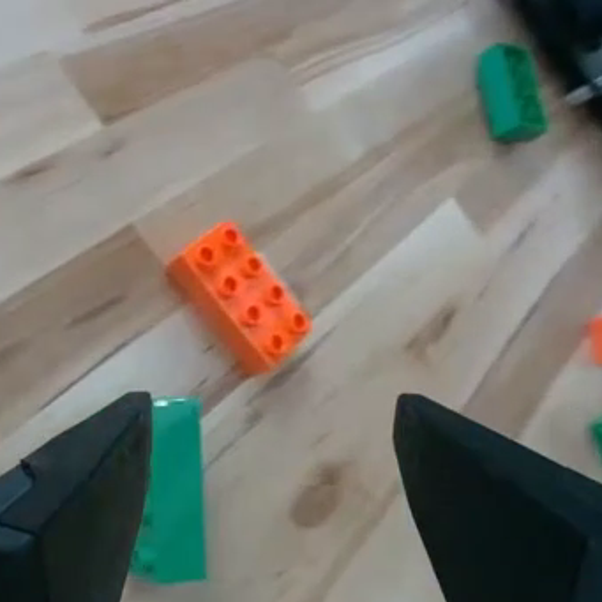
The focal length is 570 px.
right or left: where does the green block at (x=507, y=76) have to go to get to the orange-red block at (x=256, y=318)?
left
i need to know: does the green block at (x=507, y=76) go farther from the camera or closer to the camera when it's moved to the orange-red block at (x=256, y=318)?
closer
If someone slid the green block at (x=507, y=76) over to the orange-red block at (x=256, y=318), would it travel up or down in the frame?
down
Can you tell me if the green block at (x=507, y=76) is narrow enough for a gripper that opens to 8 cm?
yes
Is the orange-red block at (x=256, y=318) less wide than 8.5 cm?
yes
